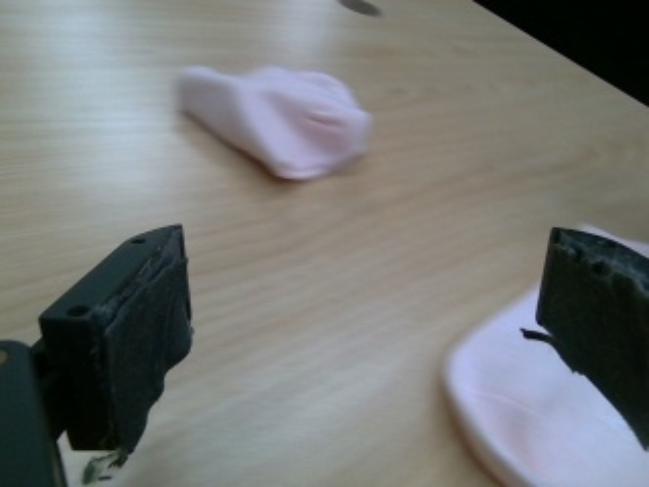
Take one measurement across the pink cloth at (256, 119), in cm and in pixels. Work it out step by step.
Actual size ≈ 9.6 cm
Endpoints: (185, 111), (368, 133)
Apparent size = √((368 − 185)² + (133 − 111)²) = 184 px
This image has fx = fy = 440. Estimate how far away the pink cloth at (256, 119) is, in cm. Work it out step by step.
Depth = focal length × actual size ÷ apparent size = 440 × 9.6 ÷ 184 = 23.0 cm
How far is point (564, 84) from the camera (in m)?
0.462
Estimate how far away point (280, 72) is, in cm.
24.0
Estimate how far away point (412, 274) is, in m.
0.193
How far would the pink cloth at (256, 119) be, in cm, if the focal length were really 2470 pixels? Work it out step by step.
Depth = focal length × actual size ÷ apparent size = 2470 × 9.6 ÷ 184 = 128.9 cm
